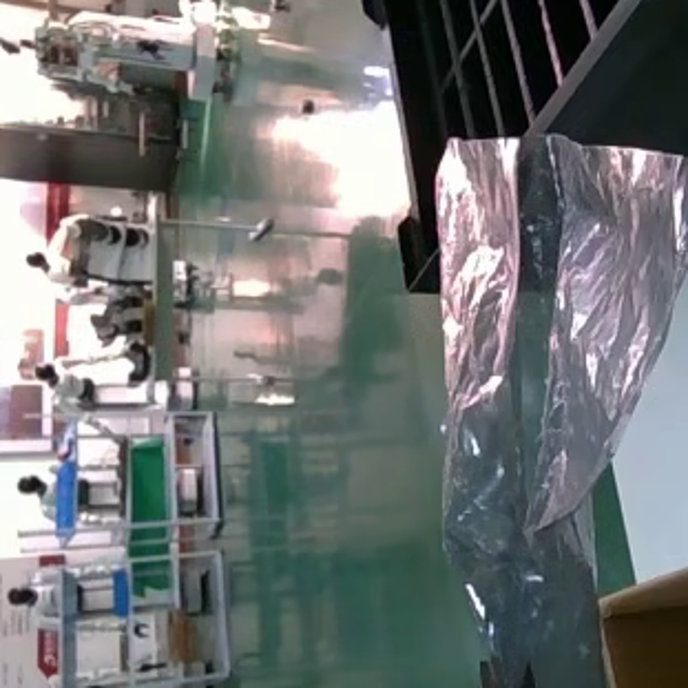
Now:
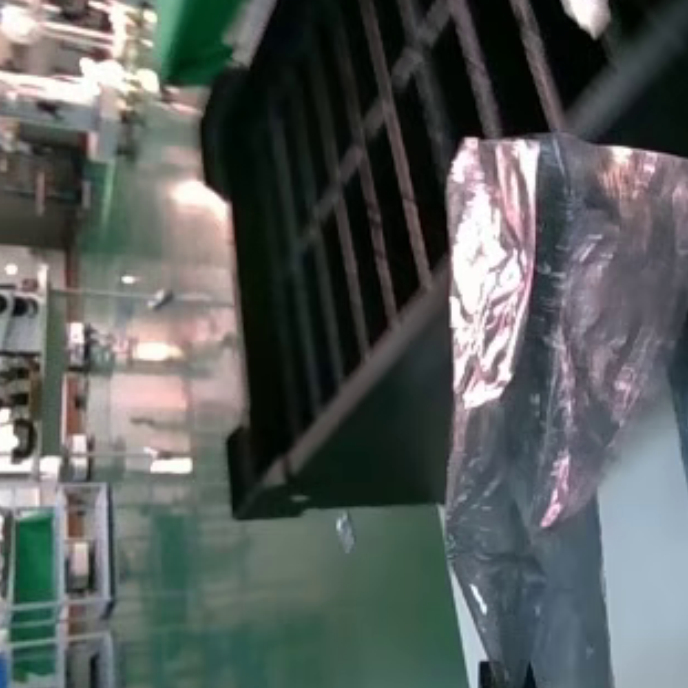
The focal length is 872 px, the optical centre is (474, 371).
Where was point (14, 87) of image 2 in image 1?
[116, 28]
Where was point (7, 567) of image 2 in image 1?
[125, 489]
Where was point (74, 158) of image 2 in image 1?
[171, 100]
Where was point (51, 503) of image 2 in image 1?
[162, 431]
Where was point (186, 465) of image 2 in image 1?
[288, 396]
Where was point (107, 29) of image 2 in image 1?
out of view
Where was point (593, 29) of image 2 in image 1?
out of view
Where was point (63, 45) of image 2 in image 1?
out of view
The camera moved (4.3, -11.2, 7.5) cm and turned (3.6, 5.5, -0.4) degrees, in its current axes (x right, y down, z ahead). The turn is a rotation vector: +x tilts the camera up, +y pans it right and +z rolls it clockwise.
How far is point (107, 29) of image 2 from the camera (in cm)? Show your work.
In image 1: out of view, so can't triangulate
Estimated depth ~ 521.9 cm
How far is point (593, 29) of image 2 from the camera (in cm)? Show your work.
In image 1: out of view, so can't triangulate
Estimated depth ~ 31.8 cm
